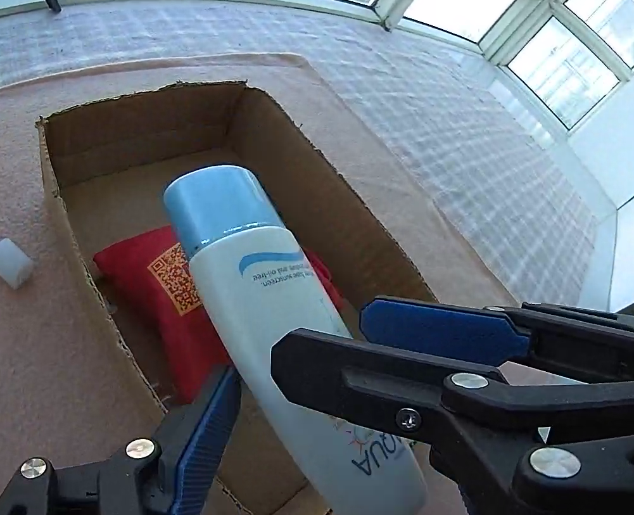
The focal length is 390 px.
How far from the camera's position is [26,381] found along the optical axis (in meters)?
0.16

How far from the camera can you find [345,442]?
10.3cm

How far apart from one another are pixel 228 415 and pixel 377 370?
48 millimetres

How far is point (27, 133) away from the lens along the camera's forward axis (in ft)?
0.78

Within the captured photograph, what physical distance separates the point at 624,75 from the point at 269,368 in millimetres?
1615

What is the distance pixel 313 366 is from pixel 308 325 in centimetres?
2.3

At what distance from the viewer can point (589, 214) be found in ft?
2.71

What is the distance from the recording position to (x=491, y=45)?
48.79 inches

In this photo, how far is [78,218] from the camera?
22.3 cm

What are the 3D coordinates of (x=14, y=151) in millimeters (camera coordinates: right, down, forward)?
(-232, -83, 225)

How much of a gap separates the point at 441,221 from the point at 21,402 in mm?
413

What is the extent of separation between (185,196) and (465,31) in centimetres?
138.3

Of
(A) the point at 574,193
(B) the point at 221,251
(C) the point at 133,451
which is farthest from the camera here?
(A) the point at 574,193

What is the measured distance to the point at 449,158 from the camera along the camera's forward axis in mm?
531

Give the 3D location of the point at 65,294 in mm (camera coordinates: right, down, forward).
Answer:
(-151, 21, 198)

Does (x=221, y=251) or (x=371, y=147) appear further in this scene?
(x=371, y=147)

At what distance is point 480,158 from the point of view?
596mm

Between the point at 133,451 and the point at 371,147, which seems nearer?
the point at 133,451

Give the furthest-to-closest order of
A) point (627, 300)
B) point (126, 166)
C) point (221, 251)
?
point (627, 300) > point (126, 166) > point (221, 251)

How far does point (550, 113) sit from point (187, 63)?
1.42m

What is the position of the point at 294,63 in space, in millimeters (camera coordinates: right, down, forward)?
(-31, -257, 471)

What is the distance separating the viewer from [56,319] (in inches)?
7.39

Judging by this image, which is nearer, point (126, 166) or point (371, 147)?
point (126, 166)
